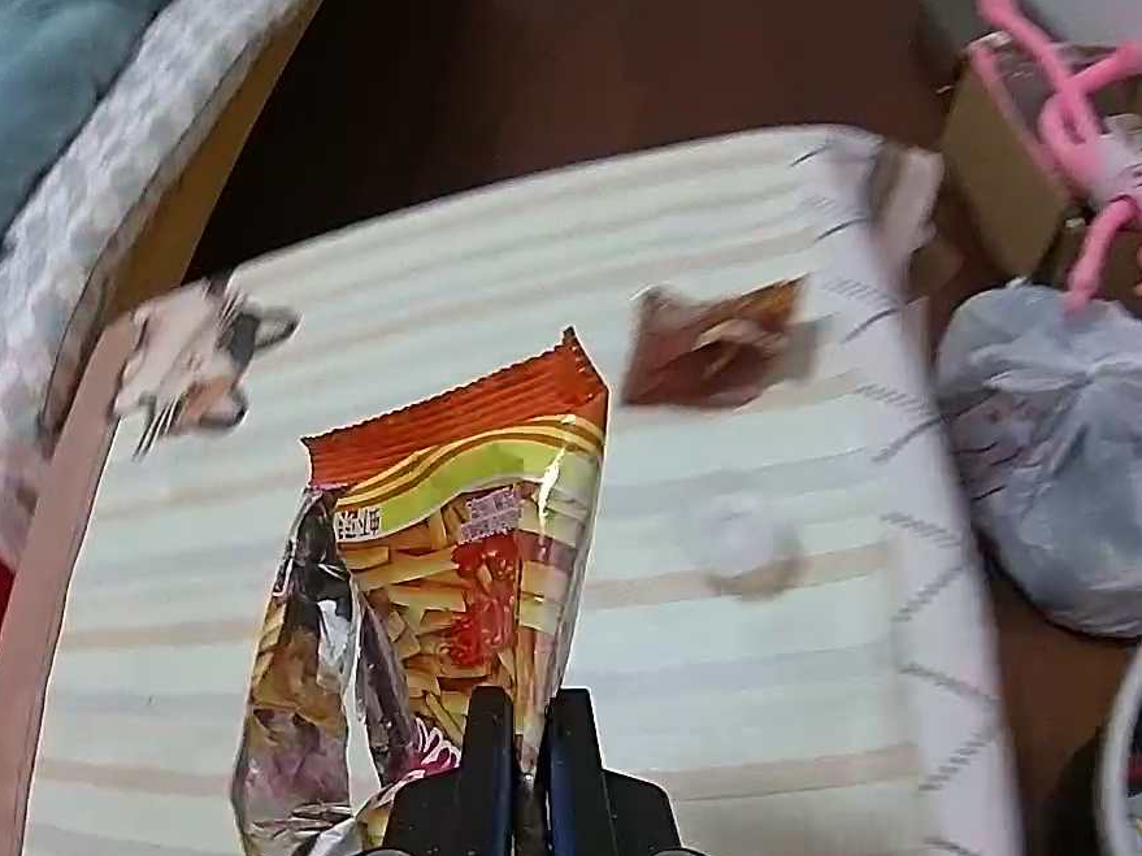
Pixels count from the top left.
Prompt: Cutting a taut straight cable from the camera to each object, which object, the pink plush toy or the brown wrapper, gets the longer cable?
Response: the pink plush toy

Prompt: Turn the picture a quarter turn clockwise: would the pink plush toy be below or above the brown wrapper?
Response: below

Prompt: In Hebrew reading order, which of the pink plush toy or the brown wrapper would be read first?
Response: the pink plush toy

